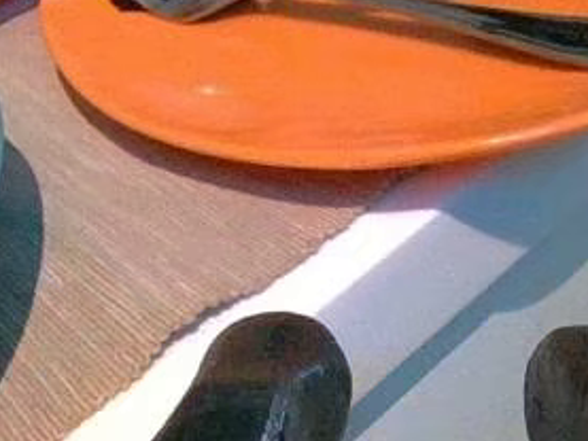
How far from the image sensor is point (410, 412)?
8.98 inches

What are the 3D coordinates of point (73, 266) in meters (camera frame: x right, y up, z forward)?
(-0.047, -0.010, 0.189)

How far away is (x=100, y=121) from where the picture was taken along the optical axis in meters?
0.24

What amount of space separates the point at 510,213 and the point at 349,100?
46 mm

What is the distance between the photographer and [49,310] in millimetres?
179

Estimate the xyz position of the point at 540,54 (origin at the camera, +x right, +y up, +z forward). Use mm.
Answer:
(57, 38, 198)

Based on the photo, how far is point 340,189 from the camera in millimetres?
189

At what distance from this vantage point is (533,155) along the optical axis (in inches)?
7.50

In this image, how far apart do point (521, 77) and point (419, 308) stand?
0.06 meters

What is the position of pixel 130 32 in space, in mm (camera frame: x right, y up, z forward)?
(-47, 54, 258)

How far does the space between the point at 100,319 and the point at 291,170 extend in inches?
2.16

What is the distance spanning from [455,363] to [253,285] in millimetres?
86

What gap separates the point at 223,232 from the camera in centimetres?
18.7

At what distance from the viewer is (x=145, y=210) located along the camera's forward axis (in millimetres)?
200

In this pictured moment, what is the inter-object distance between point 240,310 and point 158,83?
3.32 inches

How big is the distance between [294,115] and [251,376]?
12.8 centimetres

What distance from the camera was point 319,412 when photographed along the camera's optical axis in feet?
0.28

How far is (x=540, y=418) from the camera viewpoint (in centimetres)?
9.7
